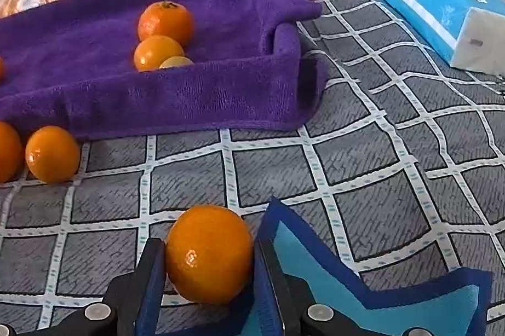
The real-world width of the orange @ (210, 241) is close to 1.1 inches.
